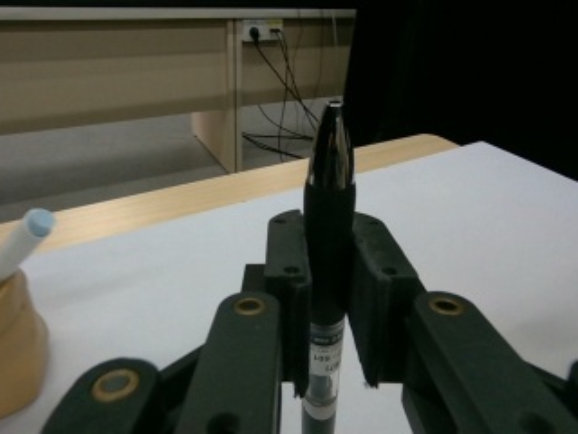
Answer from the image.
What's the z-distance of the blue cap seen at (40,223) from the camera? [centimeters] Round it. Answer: Depth: 17 cm.
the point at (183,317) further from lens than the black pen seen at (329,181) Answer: Yes
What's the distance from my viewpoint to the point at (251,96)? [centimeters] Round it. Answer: That's 168 cm.
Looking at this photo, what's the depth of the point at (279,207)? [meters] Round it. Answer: About 0.41 m from the camera.
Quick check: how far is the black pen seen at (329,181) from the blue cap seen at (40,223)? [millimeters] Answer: 149 mm or so.
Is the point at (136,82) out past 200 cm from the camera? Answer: No
